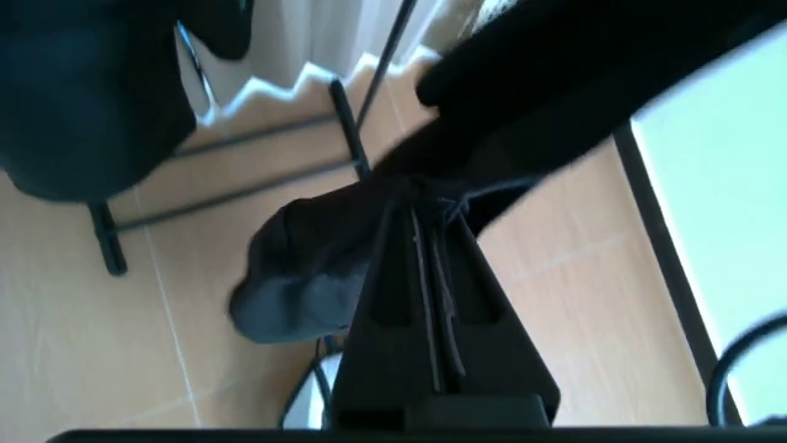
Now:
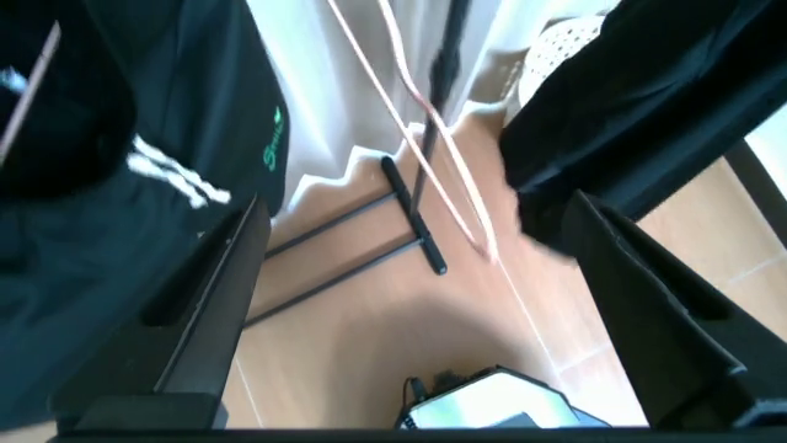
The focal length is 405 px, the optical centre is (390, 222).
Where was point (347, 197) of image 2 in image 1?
[291, 112]
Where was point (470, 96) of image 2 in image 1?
[423, 39]
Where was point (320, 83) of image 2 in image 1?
out of view
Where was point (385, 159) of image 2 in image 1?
[335, 82]
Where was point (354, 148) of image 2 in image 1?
[307, 64]
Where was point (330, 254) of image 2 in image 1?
[266, 161]
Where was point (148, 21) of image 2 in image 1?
out of view
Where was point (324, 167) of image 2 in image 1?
[274, 72]
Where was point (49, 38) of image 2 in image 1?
out of view
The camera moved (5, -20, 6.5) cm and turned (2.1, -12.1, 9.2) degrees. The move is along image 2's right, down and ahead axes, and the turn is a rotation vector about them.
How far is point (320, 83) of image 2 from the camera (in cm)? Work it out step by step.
Same point in image 1: out of view, so can't triangulate
Estimated depth ≈ 80.5 cm
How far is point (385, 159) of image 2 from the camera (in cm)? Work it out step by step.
Same point in image 1: (335, 82)
Lens distortion: small
Corrected for the turn = (335, 82) rotated by (-2.1, 12.1, -9.2) degrees = (401, 103)
Shift in y = 103 - 159 = -56 px
Pixels from centre = 103 - 222 = -119 px
Depth = (focal length · move down - pixels from centre · move ahead) / shift = (405 · (-20) - (-119) · 6.5) / (-56) = (-8100 - (-773.5)) / (-56) = -7326.5 / (-56) = 130.8 cm
